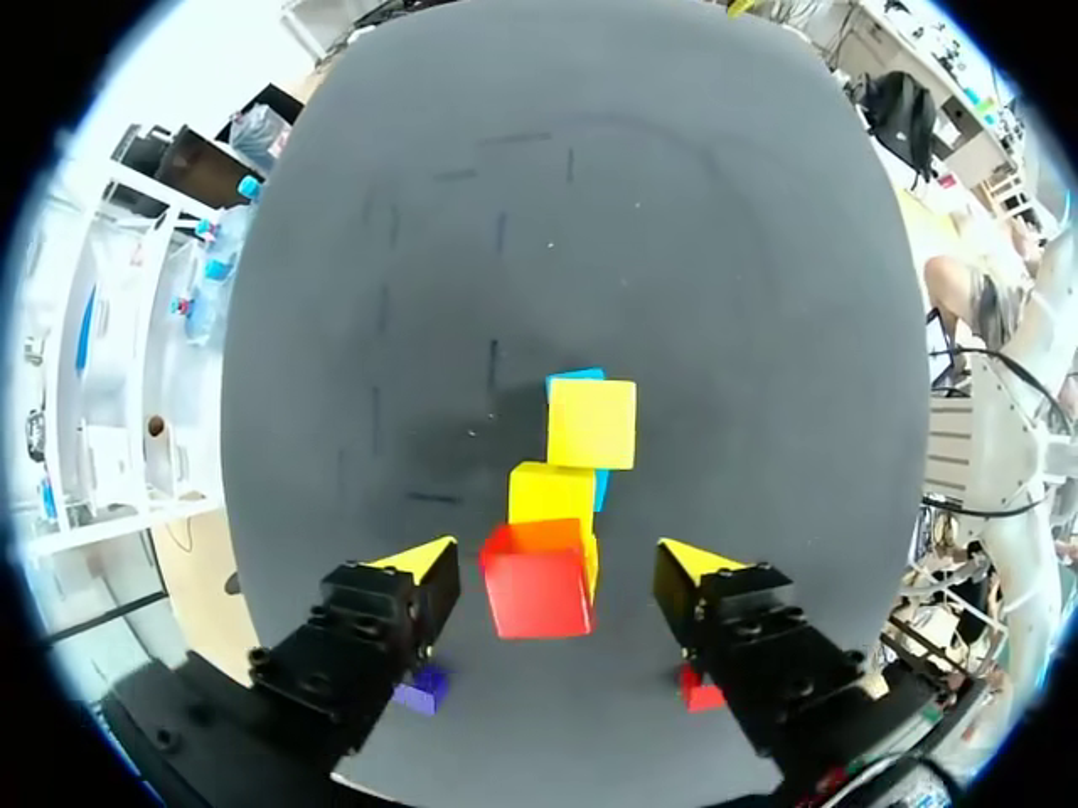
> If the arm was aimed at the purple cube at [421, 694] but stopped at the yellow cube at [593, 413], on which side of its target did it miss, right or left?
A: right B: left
A
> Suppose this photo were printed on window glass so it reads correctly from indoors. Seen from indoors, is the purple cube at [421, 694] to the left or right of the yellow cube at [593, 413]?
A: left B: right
A
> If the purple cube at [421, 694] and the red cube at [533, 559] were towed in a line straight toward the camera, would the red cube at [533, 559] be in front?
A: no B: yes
B
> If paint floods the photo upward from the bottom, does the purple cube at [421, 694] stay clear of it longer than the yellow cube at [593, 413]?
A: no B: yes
A
